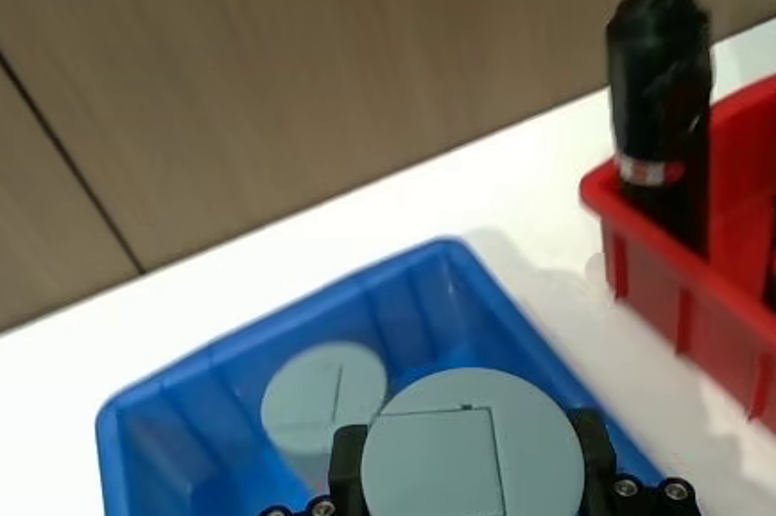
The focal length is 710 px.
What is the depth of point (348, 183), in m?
0.497
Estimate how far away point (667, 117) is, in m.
0.286
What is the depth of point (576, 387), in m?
0.257
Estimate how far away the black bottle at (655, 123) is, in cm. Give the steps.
Real size ≈ 4.0 cm
Opposite edges: (612, 126), (709, 121)
Apparent size = √((709 − 612)² + (126 − 121)²) = 97 px
Depth = focal length × real size / apparent size = 710 × 4.0 / 97 = 29.3 cm
